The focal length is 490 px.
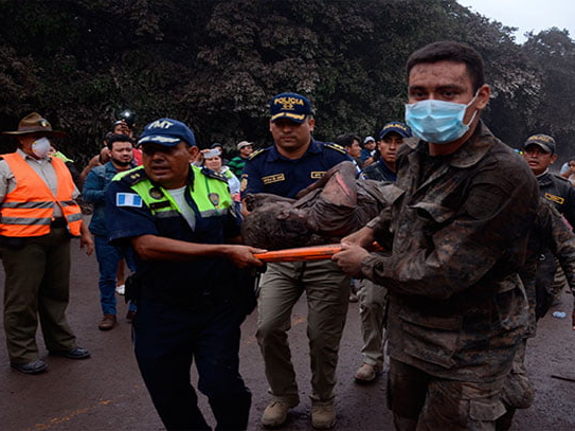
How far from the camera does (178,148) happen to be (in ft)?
8.87

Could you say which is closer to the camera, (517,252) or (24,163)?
(517,252)

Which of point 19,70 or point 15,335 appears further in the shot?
point 19,70

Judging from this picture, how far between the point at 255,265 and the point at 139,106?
1357cm

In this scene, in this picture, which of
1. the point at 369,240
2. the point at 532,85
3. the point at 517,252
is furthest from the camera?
the point at 532,85

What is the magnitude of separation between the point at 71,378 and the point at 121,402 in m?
0.74

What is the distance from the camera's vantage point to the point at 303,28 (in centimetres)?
1632

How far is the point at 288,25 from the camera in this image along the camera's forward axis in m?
16.1

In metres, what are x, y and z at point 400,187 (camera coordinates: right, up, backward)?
(0.55, 0.13, -2.33)

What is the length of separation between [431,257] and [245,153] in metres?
7.76

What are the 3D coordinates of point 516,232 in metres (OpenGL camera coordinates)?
(0.89, -0.07, -1.87)

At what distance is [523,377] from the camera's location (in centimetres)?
306

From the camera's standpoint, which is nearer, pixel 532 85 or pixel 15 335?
pixel 15 335

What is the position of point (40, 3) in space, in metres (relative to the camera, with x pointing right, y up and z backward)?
(-7.05, 6.05, -14.09)

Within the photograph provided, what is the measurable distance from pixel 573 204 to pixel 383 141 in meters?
1.85

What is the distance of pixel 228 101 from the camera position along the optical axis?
15.6 metres

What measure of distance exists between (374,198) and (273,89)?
13528 millimetres

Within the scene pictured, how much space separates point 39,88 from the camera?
40.5 ft

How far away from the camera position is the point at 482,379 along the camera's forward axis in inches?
79.3

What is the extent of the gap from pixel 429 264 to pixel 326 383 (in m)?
1.91

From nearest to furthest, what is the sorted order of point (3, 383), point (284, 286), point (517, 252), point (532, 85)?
point (517, 252)
point (284, 286)
point (3, 383)
point (532, 85)

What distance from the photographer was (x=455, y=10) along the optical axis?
1005 inches

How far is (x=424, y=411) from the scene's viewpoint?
2156 millimetres
